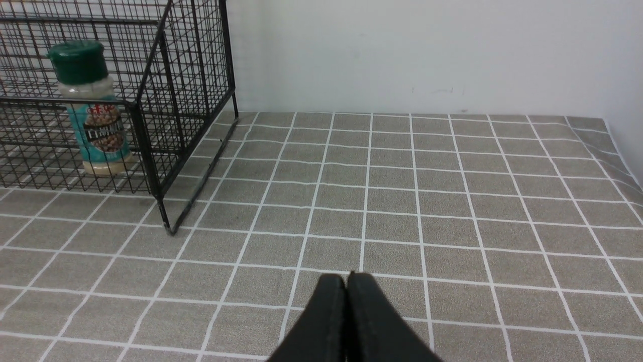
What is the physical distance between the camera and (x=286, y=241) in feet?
1.265

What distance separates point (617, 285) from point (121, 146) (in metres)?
0.445

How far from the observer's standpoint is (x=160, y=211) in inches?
16.43

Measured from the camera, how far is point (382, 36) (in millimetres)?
547

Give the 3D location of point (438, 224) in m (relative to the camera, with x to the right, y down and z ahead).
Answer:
(0.094, 0.031, 0.400)

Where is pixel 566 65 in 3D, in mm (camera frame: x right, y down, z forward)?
(284, -150, 554)

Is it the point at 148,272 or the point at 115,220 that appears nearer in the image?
the point at 148,272

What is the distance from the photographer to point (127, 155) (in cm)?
46.5

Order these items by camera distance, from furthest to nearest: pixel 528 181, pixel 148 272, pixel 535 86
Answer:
1. pixel 535 86
2. pixel 528 181
3. pixel 148 272

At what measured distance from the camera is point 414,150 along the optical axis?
51.6cm

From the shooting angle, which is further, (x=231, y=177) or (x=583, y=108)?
(x=583, y=108)

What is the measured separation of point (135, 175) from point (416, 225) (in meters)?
0.288

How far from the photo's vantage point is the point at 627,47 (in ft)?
1.757

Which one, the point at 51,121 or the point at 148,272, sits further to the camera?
the point at 51,121

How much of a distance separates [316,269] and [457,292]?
107mm

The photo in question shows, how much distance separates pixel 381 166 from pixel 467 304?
0.660ft

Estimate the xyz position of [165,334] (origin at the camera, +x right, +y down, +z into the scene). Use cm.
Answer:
(-11.1, 9.7, 30.5)

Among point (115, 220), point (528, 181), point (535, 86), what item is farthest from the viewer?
point (535, 86)

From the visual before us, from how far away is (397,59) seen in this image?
0.563 meters

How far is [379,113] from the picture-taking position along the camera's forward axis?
603 mm

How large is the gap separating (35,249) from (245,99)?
0.315 metres

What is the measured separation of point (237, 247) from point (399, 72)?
320 mm

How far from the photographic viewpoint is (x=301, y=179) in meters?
0.467
